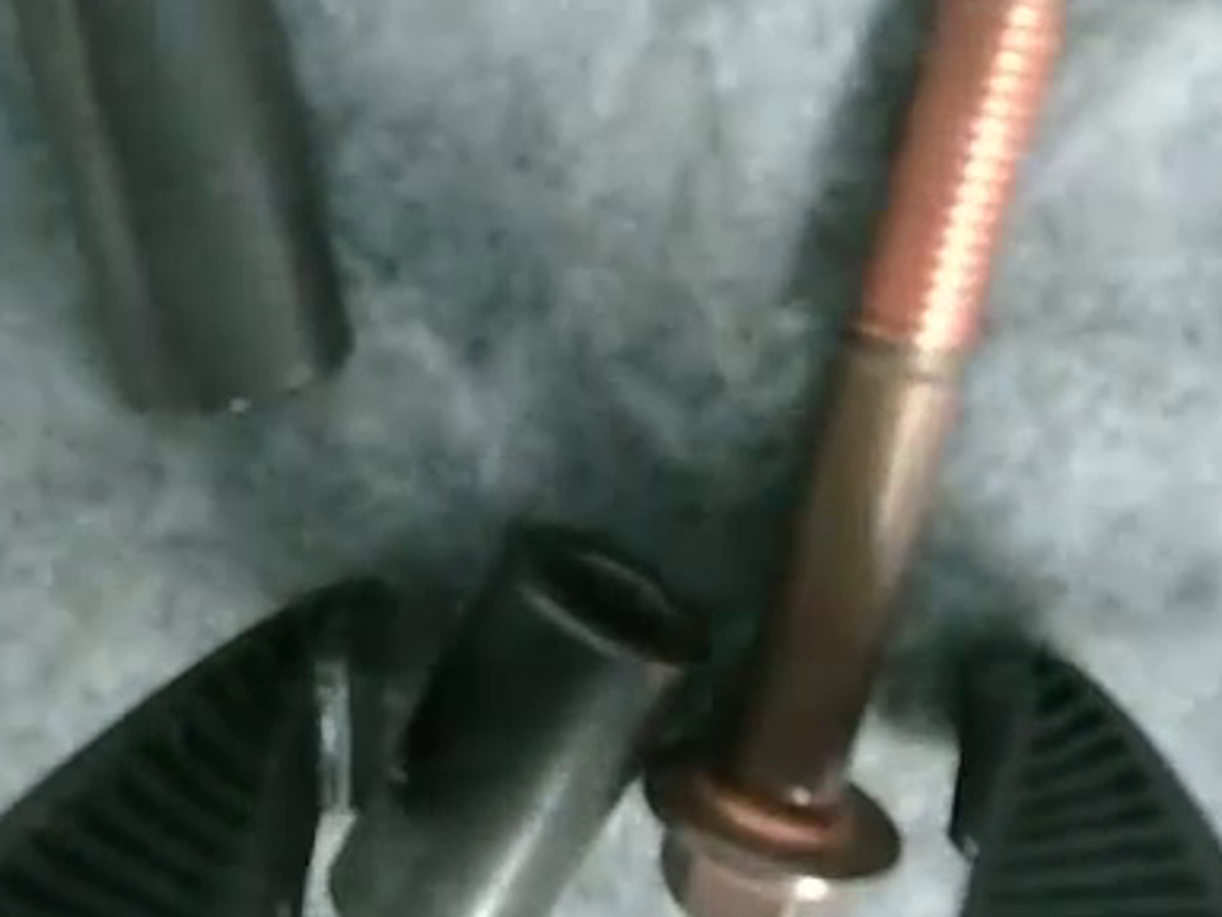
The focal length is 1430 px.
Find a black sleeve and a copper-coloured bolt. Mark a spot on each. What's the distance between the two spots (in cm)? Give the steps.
Black sleeve: at (513, 759), depth ≈ 11.7 cm
Copper-coloured bolt: at (886, 453), depth ≈ 11.3 cm
Gap in the image plane ≈ 3.9 cm
Depth gap = 11.7 - 11.3 = 0.4 cm
Straight-line distance = √(gap in the image plane² + depth gap²) = √(3.9² + 0.4²) = 3.9 cm
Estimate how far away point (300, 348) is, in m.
0.11
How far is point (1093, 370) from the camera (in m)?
0.12
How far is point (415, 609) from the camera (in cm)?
13.3
